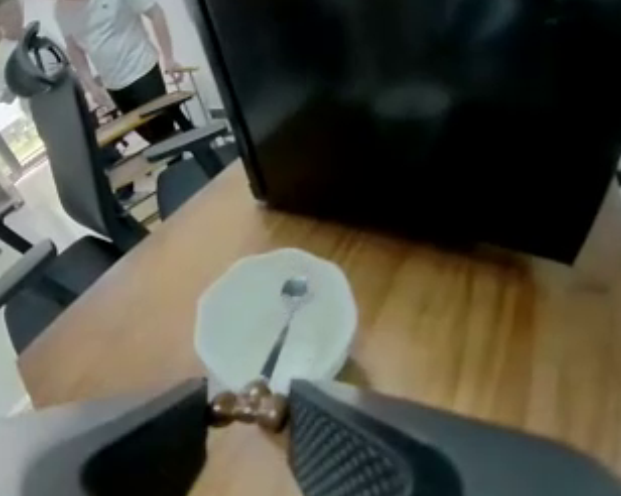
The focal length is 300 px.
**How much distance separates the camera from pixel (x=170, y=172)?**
47 inches.

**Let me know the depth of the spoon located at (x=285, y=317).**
9 inches.

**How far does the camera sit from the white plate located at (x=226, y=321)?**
8 inches.

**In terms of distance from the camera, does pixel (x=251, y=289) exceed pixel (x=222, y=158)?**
No.

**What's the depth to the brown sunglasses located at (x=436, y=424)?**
No brown sunglasses in view, so I can't say.

